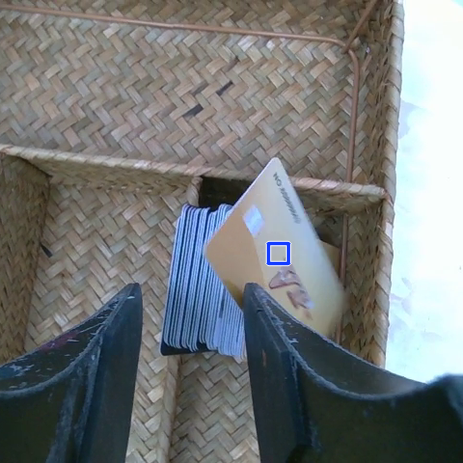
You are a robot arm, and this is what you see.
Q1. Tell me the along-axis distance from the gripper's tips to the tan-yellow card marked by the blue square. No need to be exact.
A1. 16 millimetres along the approach axis.

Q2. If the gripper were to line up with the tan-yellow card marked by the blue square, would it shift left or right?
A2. Right.

